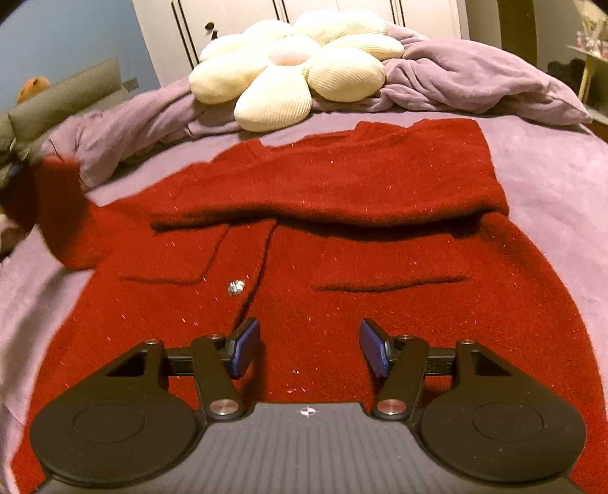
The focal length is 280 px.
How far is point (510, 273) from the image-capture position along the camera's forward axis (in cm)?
15.5

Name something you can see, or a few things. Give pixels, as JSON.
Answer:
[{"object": "lilac bed", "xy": [550, 171]}]

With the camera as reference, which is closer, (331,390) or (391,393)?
(391,393)

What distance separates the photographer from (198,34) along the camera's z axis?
1.581 metres

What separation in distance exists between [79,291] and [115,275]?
0.116 meters

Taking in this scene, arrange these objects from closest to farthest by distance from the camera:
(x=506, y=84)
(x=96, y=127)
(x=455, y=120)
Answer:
(x=455, y=120), (x=506, y=84), (x=96, y=127)

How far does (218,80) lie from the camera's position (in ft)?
1.740

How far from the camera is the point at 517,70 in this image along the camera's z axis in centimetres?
31.4

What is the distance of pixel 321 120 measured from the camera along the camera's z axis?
508 mm

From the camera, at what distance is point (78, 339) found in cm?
19.5

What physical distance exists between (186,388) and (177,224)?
0.658ft

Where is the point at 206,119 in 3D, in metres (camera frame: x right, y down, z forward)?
(-0.245, -0.338, 0.604)

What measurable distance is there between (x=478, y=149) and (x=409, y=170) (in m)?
0.087

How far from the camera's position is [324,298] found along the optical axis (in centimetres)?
18.2

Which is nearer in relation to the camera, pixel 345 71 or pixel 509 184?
pixel 509 184

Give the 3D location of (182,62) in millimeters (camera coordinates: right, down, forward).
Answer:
(-1033, -1614, 1768)

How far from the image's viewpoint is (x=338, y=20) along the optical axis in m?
0.563

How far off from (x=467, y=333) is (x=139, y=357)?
15.7 cm
